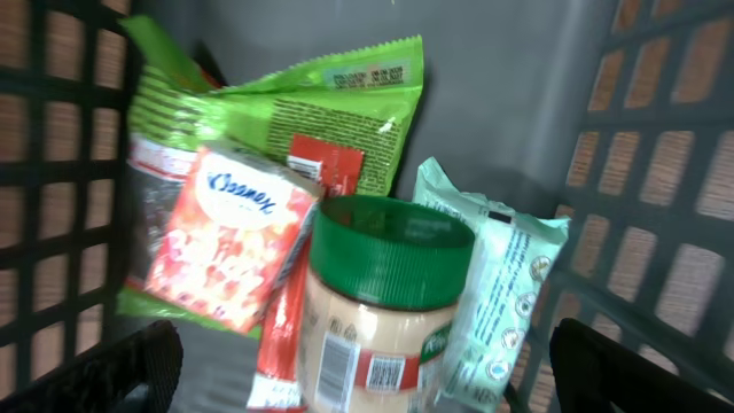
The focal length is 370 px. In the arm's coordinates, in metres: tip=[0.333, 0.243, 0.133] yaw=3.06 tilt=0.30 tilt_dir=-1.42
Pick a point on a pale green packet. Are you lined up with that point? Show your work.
Pale green packet: at (518, 244)
Going straight down, the gripper lands at: (372, 288)
Offset right in the picture ≈ 0.064 m
Offset up in the picture ≈ 0.004 m
Picture right, in the arm's axes = (cos(yaw), sin(yaw)) = (cos(3.06), sin(3.06)) = (-0.997, 0.082)
Picture up, in the arm's axes = (-sin(yaw), cos(yaw)) = (-0.082, -0.997)
Move = offset right · picture right + offset up · picture up = 0.064 · (-0.997, 0.082) + 0.004 · (-0.082, -0.997) = (-0.064, 0.001) m
Goal = tip + move = (0.333, 0.243) + (-0.064, 0.001) = (0.269, 0.244) m
Distance to move = √((-0.064)² + 0.001²) = 0.064 m
Lined up (within 0.02 m)? 0.064 ≥ 0.02, so no
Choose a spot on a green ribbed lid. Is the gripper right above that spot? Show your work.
Green ribbed lid: at (391, 247)
Going straight down, the gripper lands at: (372, 288)
Offset right in the picture ≈ 0.006 m
Offset up in the picture ≈ 0.015 m
Picture right, in the arm's axes = (cos(yaw), sin(yaw)) = (cos(3.06), sin(3.06)) = (-0.997, 0.082)
Picture up, in the arm's axes = (-sin(yaw), cos(yaw)) = (-0.082, -0.997)
Move = offset right · picture right + offset up · picture up = 0.006 · (-0.997, 0.082) + 0.015 · (-0.082, -0.997) = (-0.007, -0.014) m
Goal = tip + move = (0.333, 0.243) + (-0.007, -0.014) = (0.326, 0.229) m
Distance to move = √((-0.007)² + (-0.014)²) = 0.016 m
Lined up (within 0.02 m)? 0.016 < 0.02, so yes
